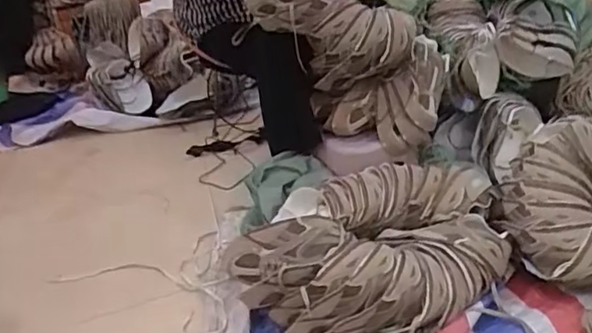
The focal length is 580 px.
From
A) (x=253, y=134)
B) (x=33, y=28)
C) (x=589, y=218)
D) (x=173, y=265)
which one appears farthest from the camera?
(x=33, y=28)

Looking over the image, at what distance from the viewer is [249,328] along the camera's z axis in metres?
1.11

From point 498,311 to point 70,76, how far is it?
2046mm

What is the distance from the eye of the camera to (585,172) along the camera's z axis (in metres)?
1.10

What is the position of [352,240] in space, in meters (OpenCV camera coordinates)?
(0.105, 0.135, 1.060)

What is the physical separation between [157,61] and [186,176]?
548 millimetres

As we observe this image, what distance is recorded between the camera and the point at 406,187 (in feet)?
3.95

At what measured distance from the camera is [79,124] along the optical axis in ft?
7.38

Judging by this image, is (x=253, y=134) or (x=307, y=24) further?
(x=253, y=134)

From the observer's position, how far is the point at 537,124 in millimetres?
1434

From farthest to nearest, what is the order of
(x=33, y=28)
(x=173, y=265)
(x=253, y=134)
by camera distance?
1. (x=33, y=28)
2. (x=253, y=134)
3. (x=173, y=265)

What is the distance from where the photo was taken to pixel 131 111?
7.155 feet

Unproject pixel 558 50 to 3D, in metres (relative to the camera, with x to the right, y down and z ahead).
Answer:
(0.621, -0.275, 1.308)

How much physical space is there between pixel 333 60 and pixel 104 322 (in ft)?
2.45

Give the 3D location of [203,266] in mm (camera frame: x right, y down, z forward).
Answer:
(-204, 224, 1348)

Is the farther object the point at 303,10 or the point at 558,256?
the point at 303,10

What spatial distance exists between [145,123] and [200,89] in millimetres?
246

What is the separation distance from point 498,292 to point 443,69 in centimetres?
52.3

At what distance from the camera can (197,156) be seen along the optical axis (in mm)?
1883

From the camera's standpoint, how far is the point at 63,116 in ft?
7.54

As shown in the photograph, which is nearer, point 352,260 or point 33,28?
point 352,260

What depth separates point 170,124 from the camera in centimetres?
206.5

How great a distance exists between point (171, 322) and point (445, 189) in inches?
24.77
